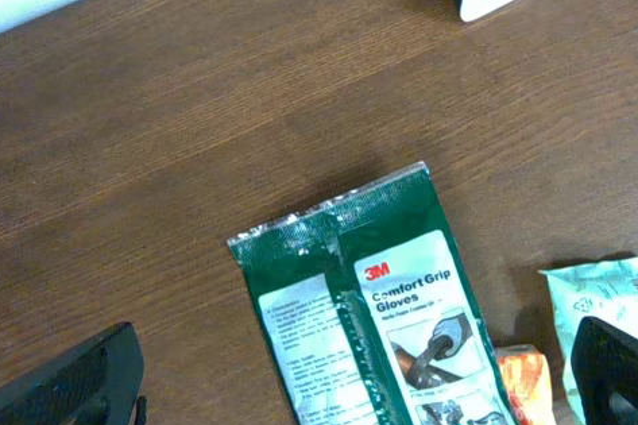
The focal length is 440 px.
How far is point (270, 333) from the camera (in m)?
0.284
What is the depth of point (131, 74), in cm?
32.1
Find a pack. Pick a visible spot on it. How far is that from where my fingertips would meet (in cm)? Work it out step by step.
Where the fingertips would meet: at (355, 345), depth ≈ 9.5 cm
Pack: at (366, 305), depth ≈ 27.3 cm
Forward = object depth − fingertip depth = 27.3 − 9.5 = 17.8 cm
Right of the fingertips ≈ 0.5 cm
Down from the fingertips ≈ 3.8 cm
Total distance = √(forward² + right² + down²) = √(17.8² + 0.5² + 3.8²) = 18.2 cm
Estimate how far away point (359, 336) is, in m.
0.272
